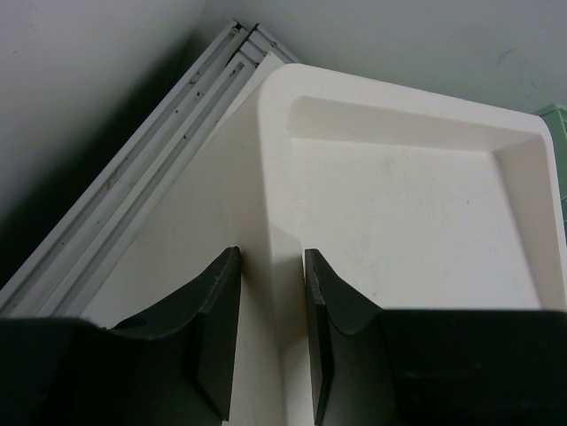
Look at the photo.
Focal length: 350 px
Prompt: Guess how far the spot at (128, 255) is from the lens. (Unit: millimetres) No need to be exact.
Response: 358

Prompt: Could you estimate how far the spot at (439, 188) is from the camera in millimetres? No need to be exact.
Response: 242

Prompt: Identify whichever of the spot at (39, 290) and the spot at (524, 150) lies farther from the camera.
Response: spot at (39, 290)

Prompt: Between the spot at (252, 356) and the spot at (37, 308), which is further from where the shot was taken?
Response: spot at (37, 308)

Prompt: Estimate the true distance between the spot at (252, 356) and the spot at (39, 290). (Unit: millimetres) No need to be exact.
Response: 294

